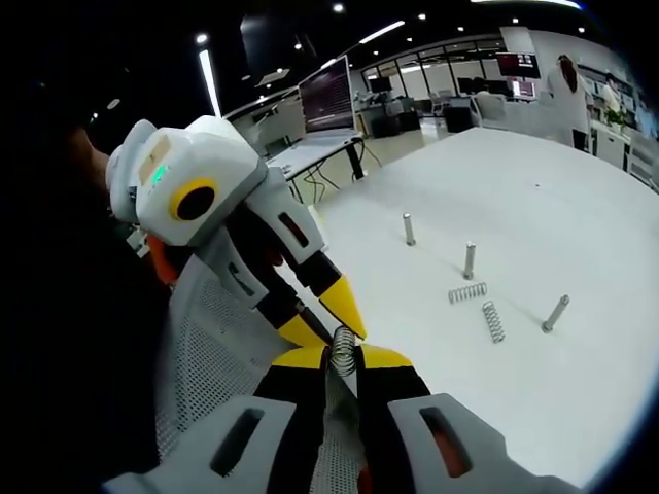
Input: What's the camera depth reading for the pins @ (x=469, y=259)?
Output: About 24.6 centimeters
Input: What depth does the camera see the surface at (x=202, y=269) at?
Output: About 25.6 centimeters
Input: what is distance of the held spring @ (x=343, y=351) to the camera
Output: About 12.1 centimeters
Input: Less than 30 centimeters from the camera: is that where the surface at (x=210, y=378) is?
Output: Yes
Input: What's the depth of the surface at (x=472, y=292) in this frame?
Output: About 24.5 centimeters
